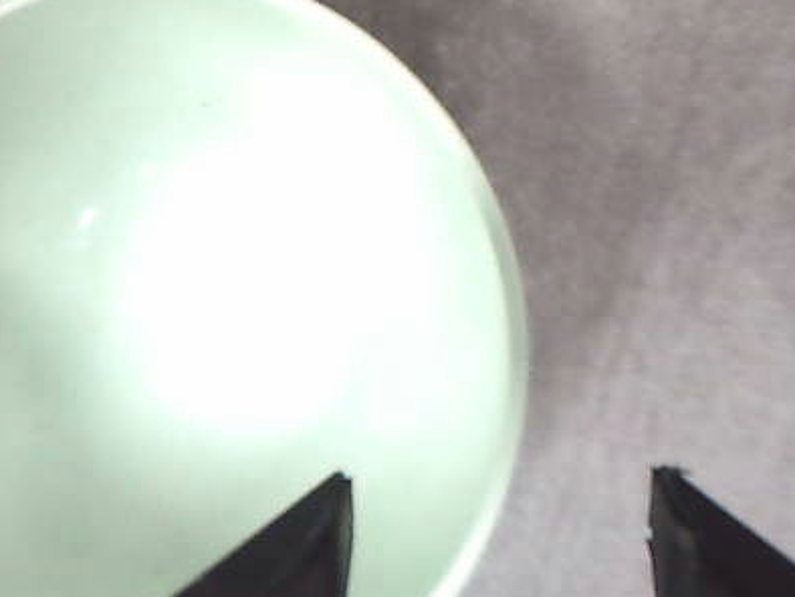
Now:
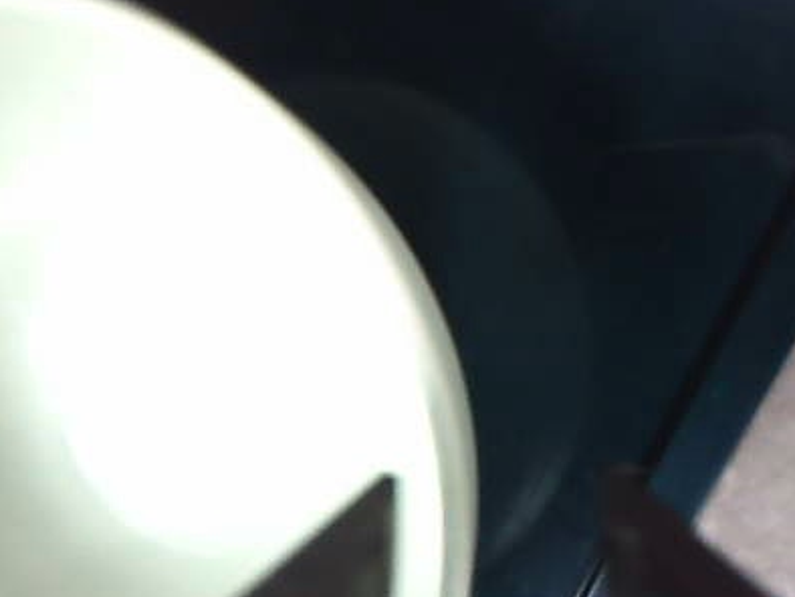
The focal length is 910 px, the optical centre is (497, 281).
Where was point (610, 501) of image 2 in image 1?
on the gripper
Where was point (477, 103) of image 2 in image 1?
out of view
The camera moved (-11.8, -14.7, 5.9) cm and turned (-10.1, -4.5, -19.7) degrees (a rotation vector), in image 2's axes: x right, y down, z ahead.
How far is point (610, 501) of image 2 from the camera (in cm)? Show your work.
Match in image 1: it moves with the camera, so can't triangulate
Depth by eye ≈ 11.6 cm
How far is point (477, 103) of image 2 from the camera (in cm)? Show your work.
Match in image 1: out of view, so can't triangulate
Depth by eye ≈ 15.7 cm
